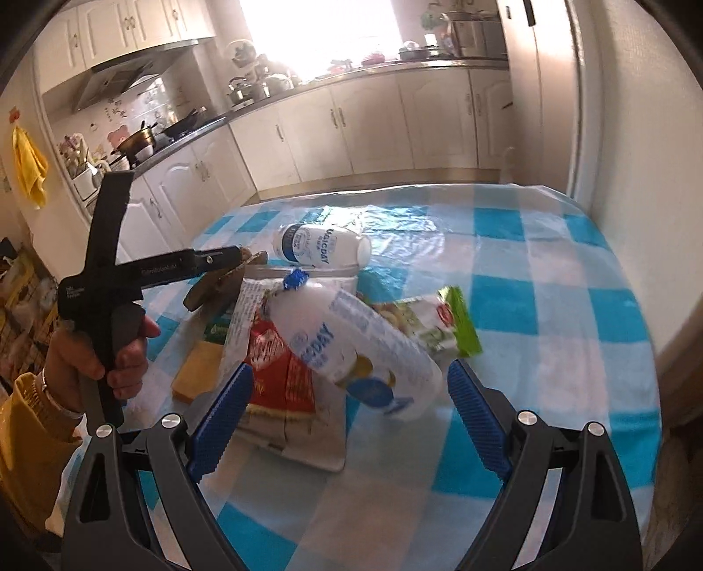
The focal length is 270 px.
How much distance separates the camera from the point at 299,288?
0.404ft

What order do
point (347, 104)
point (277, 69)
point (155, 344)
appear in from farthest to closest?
point (277, 69)
point (347, 104)
point (155, 344)

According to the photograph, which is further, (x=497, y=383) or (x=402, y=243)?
(x=402, y=243)

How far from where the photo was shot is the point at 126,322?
15.5 centimetres

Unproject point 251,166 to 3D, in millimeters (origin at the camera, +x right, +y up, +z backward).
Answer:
(-784, 956, -1810)

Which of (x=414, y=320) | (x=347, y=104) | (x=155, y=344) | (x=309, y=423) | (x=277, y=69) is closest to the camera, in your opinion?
(x=309, y=423)

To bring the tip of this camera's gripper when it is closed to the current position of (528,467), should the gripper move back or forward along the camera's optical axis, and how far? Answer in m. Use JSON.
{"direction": "back", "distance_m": 0.082}

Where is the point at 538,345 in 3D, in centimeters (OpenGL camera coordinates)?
(12.9, -3.8, -15.5)

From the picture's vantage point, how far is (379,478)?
0.408ft

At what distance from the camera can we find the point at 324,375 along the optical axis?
12.7cm

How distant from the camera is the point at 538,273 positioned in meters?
0.20

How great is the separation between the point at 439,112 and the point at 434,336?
5.105 ft

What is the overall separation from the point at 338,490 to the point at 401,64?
5.521 ft

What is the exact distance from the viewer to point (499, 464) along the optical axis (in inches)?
2.31

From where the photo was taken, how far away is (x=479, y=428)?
0.250 ft

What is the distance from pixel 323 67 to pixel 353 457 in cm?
231.1

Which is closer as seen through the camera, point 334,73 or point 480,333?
point 480,333

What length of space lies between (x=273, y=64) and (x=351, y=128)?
0.94 m

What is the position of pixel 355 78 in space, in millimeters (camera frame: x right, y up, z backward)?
(9, 1220, -1197)

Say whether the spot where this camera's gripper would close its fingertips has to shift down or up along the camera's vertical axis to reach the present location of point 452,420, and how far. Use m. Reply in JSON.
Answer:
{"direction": "down", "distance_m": 0.039}

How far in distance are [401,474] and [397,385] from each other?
0.187 ft

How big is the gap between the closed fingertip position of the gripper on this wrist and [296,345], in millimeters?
31

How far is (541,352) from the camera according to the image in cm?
15.1

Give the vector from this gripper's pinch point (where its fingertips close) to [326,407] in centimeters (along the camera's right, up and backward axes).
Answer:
(-1.7, -3.0, -1.5)

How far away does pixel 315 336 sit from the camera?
12.0 centimetres

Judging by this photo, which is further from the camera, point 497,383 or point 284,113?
point 284,113

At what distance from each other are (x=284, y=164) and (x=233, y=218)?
1546mm
